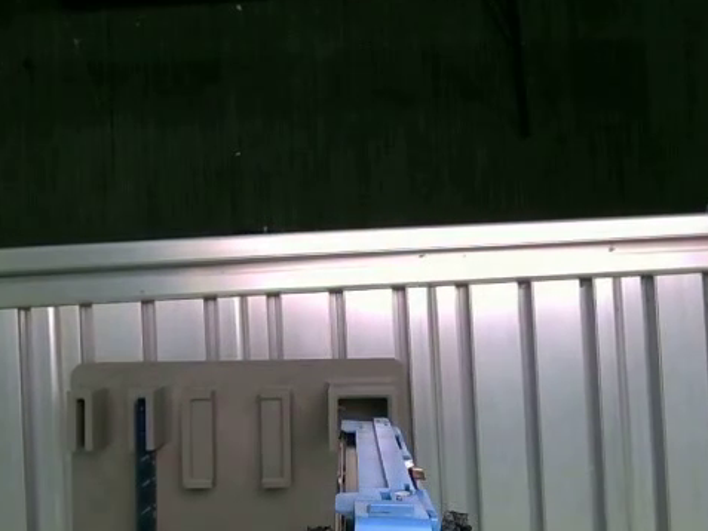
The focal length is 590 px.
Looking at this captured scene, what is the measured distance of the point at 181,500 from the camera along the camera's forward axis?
0.347 meters

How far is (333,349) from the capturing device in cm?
36.7

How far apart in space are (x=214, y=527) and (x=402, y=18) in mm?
1131

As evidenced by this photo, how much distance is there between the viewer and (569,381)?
36.9 cm

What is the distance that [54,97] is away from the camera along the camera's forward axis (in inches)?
47.68

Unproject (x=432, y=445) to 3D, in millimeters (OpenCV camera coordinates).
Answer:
(49, 113, 363)

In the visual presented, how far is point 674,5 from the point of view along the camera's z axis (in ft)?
4.150

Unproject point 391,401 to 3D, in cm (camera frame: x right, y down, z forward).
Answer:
(2.1, 7.6, 32.5)

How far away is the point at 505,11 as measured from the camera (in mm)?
1201

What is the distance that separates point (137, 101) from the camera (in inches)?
47.79

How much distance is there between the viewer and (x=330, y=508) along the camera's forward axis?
1.142 ft

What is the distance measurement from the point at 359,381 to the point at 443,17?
42.61 inches

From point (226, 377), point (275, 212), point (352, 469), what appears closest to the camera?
point (352, 469)

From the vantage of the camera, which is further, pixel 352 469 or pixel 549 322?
pixel 549 322

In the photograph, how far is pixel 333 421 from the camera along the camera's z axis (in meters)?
0.330

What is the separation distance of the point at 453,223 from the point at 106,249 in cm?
91.7

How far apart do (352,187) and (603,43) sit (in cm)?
60.4

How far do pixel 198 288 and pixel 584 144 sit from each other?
1.068 meters

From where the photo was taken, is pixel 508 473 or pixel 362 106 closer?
pixel 508 473

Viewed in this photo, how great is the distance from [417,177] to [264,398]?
3.021 ft

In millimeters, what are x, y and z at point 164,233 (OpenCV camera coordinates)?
(-386, -64, 1194)

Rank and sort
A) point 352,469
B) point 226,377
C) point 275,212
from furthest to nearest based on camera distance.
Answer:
1. point 275,212
2. point 226,377
3. point 352,469

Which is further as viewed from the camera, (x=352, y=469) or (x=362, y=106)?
(x=362, y=106)
